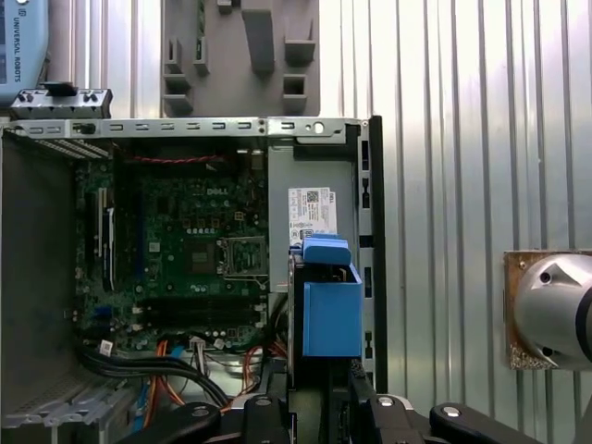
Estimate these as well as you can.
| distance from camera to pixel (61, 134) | 31.1 centimeters |
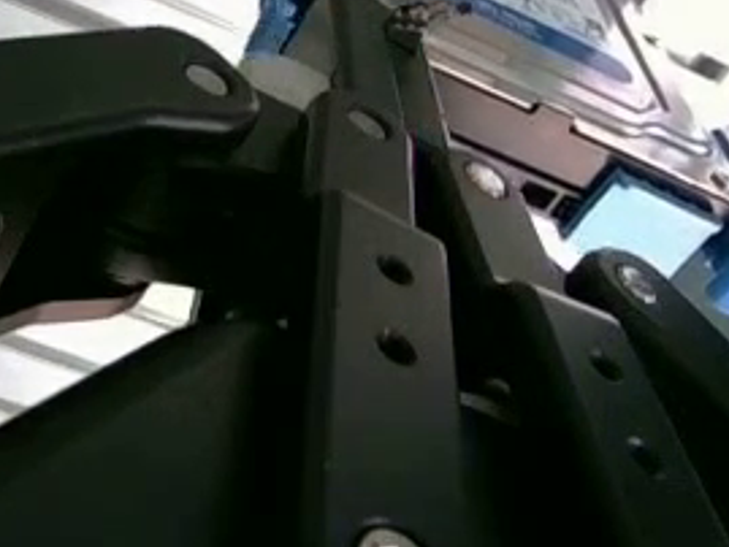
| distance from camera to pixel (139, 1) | 35.6 centimeters |
